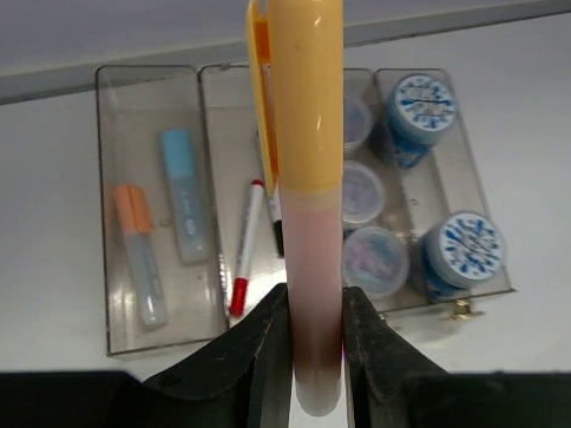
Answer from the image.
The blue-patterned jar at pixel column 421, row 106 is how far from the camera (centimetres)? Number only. 41.2
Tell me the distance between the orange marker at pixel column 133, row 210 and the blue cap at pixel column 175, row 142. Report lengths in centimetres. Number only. 7.0
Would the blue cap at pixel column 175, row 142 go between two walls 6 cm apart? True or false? true
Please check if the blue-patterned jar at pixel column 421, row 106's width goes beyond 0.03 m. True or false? true
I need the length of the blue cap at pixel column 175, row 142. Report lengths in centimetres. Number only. 4.3
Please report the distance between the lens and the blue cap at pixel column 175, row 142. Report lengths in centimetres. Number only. 39.8
